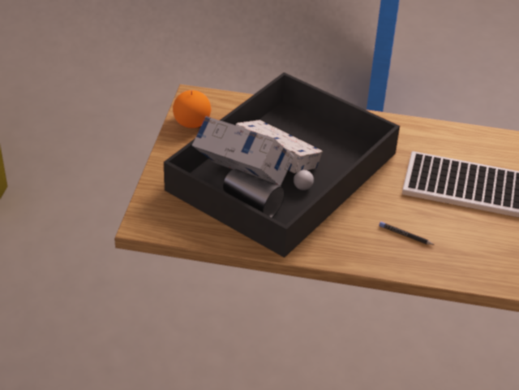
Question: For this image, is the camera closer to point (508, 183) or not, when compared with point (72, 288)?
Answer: Yes

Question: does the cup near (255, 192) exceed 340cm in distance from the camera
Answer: No

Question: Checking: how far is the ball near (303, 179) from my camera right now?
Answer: 200cm

